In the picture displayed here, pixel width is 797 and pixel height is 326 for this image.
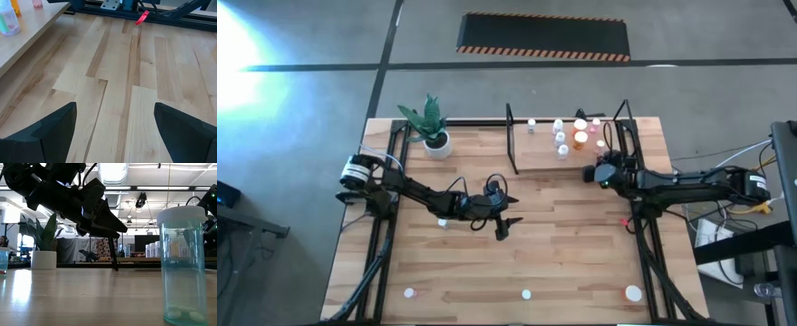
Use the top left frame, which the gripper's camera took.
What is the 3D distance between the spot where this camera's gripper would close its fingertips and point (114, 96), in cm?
12.9

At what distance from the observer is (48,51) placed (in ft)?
1.015

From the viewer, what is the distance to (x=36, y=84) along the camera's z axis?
242mm

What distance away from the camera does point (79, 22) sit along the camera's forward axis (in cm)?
41.7

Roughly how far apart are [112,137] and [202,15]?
495 millimetres

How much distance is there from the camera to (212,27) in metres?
0.429

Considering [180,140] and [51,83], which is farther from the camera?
[51,83]

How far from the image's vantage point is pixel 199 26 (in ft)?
1.413

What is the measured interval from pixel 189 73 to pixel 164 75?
0.054 m

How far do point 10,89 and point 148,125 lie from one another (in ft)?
0.730

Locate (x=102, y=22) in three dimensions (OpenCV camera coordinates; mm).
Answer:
(-18, -174, 429)

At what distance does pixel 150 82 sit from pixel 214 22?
1.185 feet

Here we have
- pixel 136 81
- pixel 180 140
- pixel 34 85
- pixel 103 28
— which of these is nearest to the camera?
pixel 180 140

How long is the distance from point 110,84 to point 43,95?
111mm

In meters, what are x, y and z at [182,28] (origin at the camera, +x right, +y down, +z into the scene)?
(0.217, -0.156, 0.437)

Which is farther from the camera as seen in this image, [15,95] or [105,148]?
[15,95]

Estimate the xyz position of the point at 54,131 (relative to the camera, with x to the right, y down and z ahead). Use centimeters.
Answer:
(-2.6, 2.3, 6.7)

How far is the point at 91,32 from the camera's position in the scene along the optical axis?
1.252 ft

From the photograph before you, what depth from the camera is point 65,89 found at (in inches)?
9.45

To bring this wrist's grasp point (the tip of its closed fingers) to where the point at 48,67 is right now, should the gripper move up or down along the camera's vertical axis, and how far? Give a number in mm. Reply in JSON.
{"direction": "up", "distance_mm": 47}

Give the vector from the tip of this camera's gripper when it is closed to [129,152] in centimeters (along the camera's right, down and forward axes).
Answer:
(1.9, 6.7, 6.9)

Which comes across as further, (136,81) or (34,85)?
(136,81)

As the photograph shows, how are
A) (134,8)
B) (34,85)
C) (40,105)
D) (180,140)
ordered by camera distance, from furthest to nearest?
(134,8)
(34,85)
(40,105)
(180,140)

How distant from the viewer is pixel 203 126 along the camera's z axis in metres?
0.070

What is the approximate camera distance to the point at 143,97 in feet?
0.795

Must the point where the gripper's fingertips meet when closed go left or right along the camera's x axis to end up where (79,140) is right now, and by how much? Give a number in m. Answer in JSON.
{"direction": "left", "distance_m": 0.044}

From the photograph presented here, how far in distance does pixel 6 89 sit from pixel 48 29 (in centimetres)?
20.6
